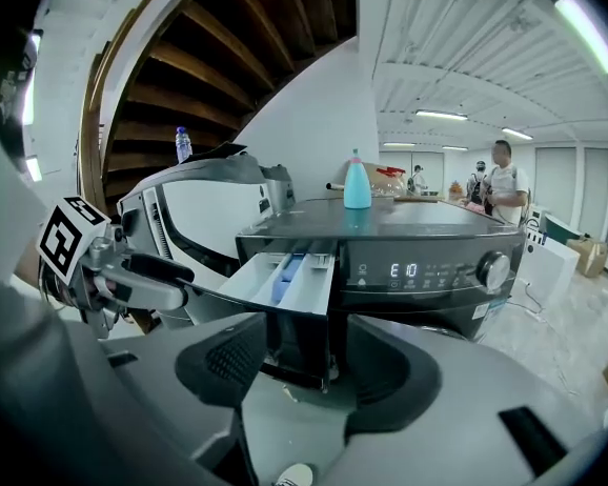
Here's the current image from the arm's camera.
Euclidean distance the spot at 388,193 to the lit display @ 409,270 (cm): 85.7
spatial distance the spot at 417,107 to the spot at 292,160 (cm): 344.0
shallower of the spot at 373,292 and the spot at 445,137: spot at 373,292
